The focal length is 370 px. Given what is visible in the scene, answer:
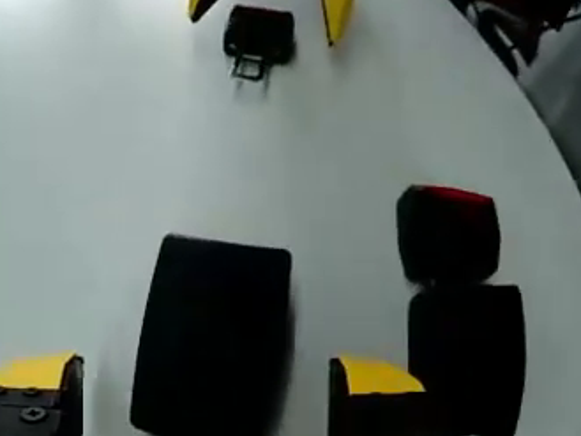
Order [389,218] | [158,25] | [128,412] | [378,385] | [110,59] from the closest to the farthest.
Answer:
1. [378,385]
2. [128,412]
3. [389,218]
4. [110,59]
5. [158,25]

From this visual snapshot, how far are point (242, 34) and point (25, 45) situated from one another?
0.190 meters

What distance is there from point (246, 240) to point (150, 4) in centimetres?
25.4

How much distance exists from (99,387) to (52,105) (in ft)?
0.591

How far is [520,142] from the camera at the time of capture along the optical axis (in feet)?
0.838

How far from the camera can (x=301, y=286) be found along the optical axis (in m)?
0.165

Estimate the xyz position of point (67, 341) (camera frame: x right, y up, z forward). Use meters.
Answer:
(-0.089, -0.055, 0.130)

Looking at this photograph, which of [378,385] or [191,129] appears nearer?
[378,385]

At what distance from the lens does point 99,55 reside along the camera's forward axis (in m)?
0.232

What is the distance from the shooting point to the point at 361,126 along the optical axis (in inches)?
8.98

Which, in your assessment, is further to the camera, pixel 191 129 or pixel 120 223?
pixel 191 129

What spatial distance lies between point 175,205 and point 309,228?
0.066 meters

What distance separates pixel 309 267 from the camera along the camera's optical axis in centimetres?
17.1

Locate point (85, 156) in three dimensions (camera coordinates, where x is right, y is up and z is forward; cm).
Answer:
(-11.2, 3.3, 18.1)

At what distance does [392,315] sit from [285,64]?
0.183 metres

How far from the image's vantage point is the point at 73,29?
0.250 m

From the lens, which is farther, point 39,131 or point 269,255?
point 39,131

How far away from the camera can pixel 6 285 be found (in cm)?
13.5

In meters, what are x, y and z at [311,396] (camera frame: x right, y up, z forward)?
(0.012, -0.072, 0.140)

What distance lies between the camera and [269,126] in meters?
0.215

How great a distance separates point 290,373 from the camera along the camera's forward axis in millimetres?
144

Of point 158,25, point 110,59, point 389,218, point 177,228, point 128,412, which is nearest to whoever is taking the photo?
point 128,412

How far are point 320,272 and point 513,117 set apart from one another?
23.1cm
